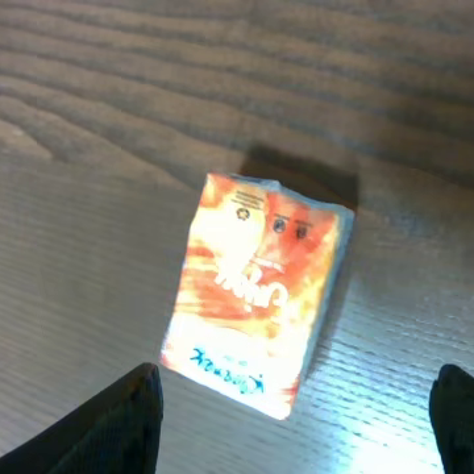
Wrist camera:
Question: Jaw opening for the orange packet?
Options: 2.9 centimetres | 1.6 centimetres | 9.1 centimetres | 5.2 centimetres
Answer: 5.2 centimetres

Question: In the real world, how long is the orange packet?
Options: 4.0 centimetres | 7.3 centimetres
Answer: 7.3 centimetres

Question: what depth is the orange packet at
Options: 14.0 centimetres | 6.5 centimetres | 20.4 centimetres | 9.5 centimetres
Answer: 14.0 centimetres

